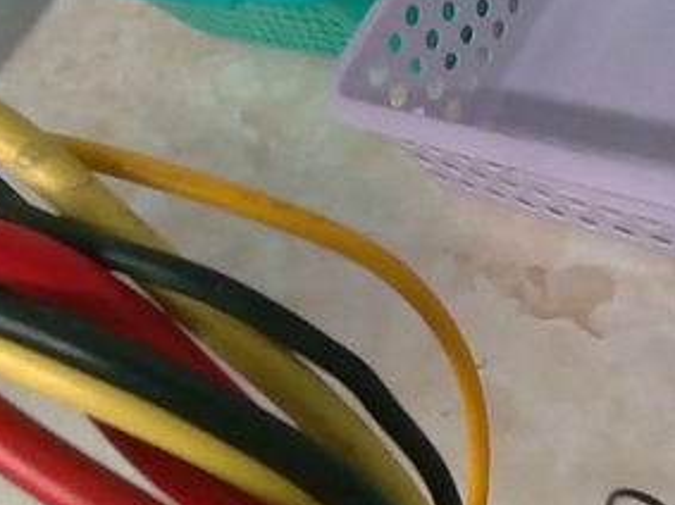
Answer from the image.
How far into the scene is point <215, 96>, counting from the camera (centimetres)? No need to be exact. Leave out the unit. 55
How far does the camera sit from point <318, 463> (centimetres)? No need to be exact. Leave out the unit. 6
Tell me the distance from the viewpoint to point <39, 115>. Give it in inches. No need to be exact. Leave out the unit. 26
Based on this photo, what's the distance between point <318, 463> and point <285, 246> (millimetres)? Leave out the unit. 393
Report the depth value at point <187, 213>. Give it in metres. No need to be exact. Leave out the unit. 0.51
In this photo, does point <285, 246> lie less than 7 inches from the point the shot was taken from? No.
